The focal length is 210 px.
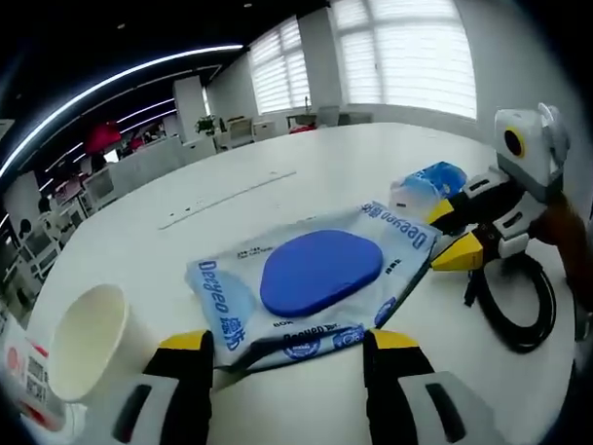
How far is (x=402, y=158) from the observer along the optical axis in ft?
1.550

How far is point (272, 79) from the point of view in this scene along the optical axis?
332.6cm

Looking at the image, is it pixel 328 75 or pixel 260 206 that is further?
pixel 328 75

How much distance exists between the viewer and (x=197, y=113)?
4.813m

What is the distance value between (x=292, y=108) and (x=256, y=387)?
3858mm

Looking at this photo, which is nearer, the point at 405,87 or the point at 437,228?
the point at 437,228

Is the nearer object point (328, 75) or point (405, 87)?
point (405, 87)

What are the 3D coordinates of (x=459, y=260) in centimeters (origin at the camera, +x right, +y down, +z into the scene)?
(11.7, 2.5, 11.3)

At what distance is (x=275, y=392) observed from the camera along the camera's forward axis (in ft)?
0.311

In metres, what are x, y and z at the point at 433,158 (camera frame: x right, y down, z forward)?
(0.394, -0.192, 0.480)

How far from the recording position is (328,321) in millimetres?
127

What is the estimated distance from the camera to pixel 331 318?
13.0 cm

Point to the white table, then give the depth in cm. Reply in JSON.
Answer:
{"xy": [277, 185], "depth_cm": 38.0}

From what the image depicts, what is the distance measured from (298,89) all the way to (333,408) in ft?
12.269

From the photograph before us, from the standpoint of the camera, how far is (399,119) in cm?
190.8

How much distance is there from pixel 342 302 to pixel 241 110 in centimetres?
544.5

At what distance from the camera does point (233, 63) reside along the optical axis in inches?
155.93

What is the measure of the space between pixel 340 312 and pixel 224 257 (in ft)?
0.373

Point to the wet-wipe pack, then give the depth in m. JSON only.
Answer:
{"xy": [315, 283], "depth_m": 0.150}
